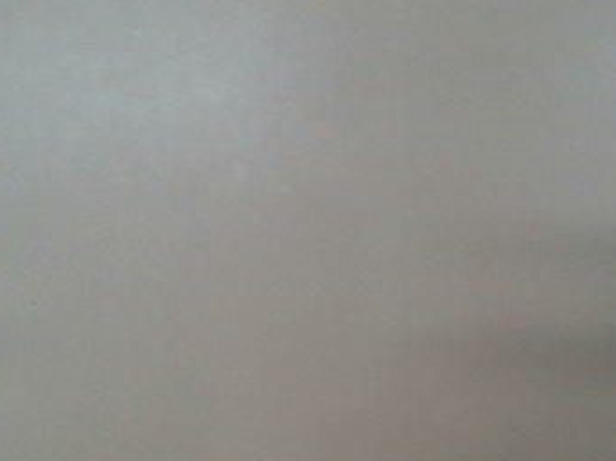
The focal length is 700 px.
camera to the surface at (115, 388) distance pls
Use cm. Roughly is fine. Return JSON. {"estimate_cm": 65}
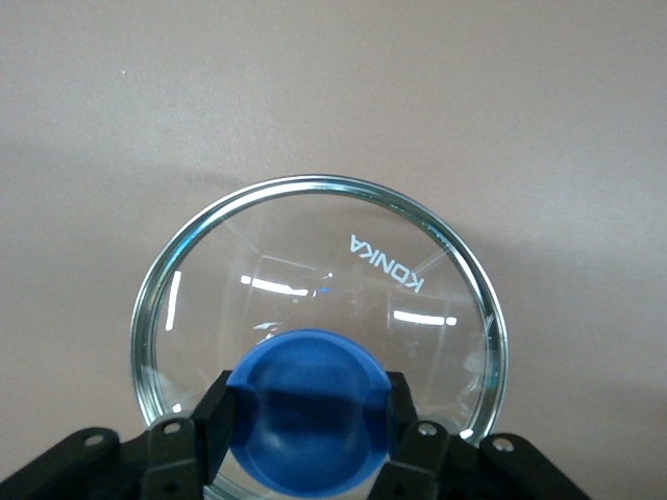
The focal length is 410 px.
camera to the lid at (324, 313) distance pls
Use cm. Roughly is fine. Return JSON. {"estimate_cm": 29}
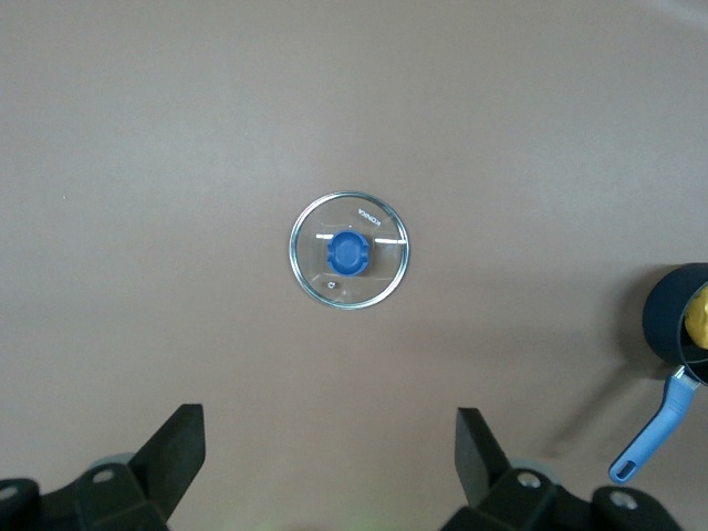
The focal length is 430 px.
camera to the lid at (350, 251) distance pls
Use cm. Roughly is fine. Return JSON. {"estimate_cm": 57}
